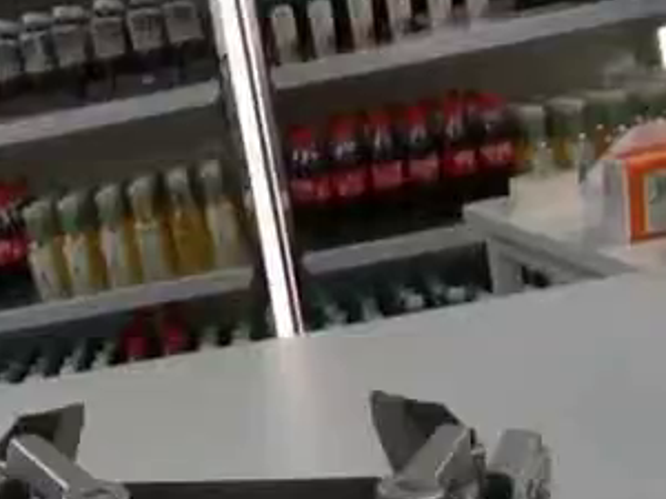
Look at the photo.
Now determine: the spot at (x=564, y=273) or the spot at (x=509, y=349), which is farther from the camera? -> the spot at (x=564, y=273)
Can you see whether the spot at (x=256, y=109) or the spot at (x=365, y=125) is farther from the camera? -> the spot at (x=365, y=125)
Quick one: depth of the spot at (x=74, y=300)? No need to be exact. -> 1.4m
